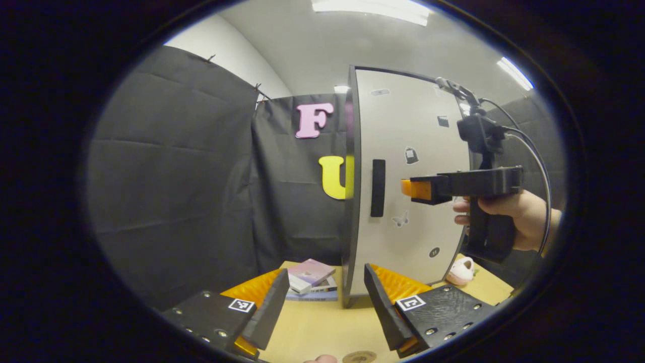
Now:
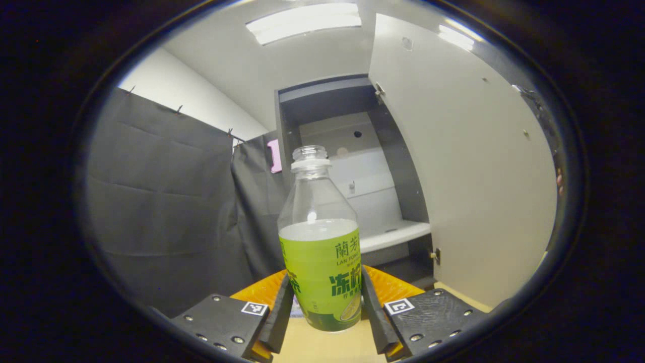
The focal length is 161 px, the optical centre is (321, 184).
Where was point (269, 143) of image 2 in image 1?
[299, 106]
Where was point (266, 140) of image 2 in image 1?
[296, 103]
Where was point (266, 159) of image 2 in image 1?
[293, 122]
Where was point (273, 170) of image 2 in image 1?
[298, 135]
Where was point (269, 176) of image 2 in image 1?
[292, 140]
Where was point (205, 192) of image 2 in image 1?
[220, 148]
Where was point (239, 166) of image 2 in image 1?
[261, 124]
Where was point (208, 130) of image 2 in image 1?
[235, 81]
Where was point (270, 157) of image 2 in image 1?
[298, 120]
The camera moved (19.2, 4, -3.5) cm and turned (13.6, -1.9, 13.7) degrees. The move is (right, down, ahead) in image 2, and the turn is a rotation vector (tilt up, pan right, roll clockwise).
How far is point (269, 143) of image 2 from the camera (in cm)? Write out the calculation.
Match in image 1: (299, 106)
Lens distortion: too large to triangulate
Estimated depth ≈ 131.7 cm
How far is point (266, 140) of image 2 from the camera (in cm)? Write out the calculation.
Match in image 1: (296, 103)
Lens distortion: too large to triangulate
Estimated depth ≈ 133.9 cm
